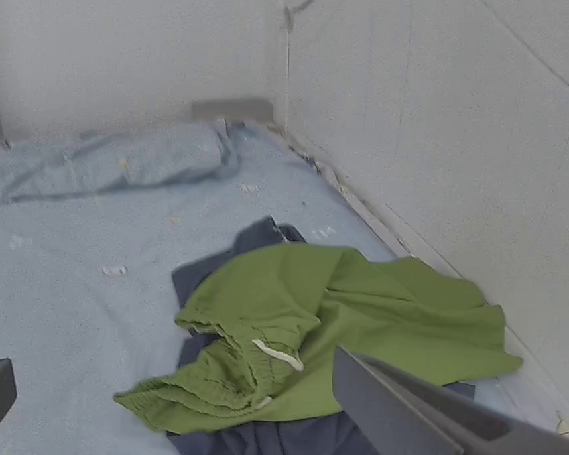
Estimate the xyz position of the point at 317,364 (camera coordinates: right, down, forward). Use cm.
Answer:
(4.2, 15.2, 38.8)

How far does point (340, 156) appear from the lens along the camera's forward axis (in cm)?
91.7

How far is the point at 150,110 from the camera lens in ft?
5.49

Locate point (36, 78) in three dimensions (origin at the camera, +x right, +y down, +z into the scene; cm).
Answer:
(-126.9, -79.6, 137.5)

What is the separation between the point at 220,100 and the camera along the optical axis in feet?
5.77

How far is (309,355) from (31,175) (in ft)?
2.68

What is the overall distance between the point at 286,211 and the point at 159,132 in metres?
0.49

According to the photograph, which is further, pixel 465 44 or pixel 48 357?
pixel 465 44

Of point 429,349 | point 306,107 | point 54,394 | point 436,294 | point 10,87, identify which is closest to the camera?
point 54,394

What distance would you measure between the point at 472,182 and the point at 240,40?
153.3 centimetres

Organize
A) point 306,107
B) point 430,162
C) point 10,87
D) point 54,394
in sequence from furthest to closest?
point 10,87, point 306,107, point 430,162, point 54,394

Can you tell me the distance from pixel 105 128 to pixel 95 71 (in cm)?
31.8

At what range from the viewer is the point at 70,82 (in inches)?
57.25

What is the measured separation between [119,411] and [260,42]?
1.80 metres

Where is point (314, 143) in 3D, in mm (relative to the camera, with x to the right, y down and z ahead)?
(99, -255, 1072)

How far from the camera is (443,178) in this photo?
570 mm

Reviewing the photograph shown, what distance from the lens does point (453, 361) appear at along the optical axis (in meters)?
0.42

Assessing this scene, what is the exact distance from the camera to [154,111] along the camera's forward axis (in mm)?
1679

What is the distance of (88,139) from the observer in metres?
0.90

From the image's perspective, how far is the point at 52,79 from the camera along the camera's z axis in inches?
55.55

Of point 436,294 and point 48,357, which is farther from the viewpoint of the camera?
point 436,294

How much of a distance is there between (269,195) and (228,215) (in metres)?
0.14

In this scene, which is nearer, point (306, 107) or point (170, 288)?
point (170, 288)
